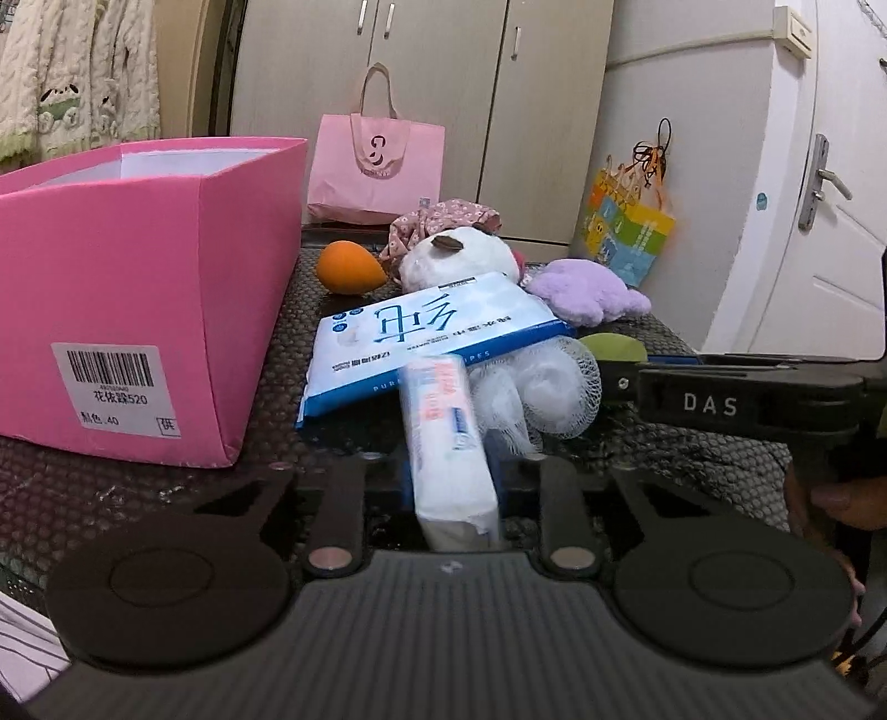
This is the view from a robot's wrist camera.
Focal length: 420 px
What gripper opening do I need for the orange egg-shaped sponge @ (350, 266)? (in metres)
Approximately 0.044 metres.
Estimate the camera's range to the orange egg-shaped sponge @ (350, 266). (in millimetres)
It's 286 millimetres away.
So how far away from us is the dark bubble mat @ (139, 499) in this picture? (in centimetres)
It's 11.5 centimetres away.
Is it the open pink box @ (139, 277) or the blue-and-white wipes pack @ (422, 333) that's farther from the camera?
The blue-and-white wipes pack sits farther back.
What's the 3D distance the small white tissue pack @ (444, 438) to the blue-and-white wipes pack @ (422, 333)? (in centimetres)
I'd say 7.8 centimetres.
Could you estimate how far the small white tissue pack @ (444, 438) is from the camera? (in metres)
Around 0.119 metres.
